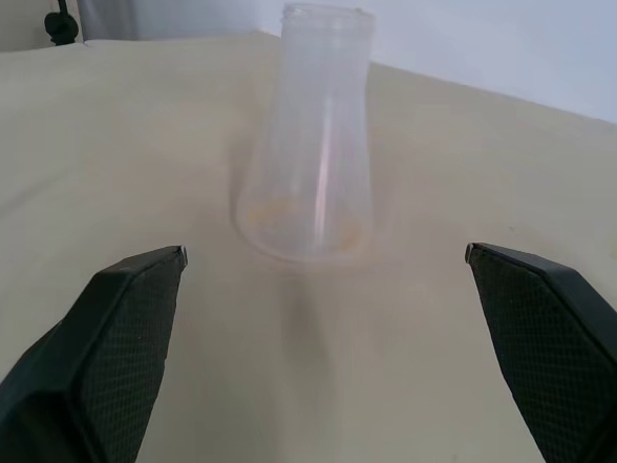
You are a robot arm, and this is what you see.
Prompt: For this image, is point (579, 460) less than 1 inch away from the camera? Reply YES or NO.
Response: NO

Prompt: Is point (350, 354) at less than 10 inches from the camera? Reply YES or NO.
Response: YES

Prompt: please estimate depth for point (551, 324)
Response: ~2.7 inches

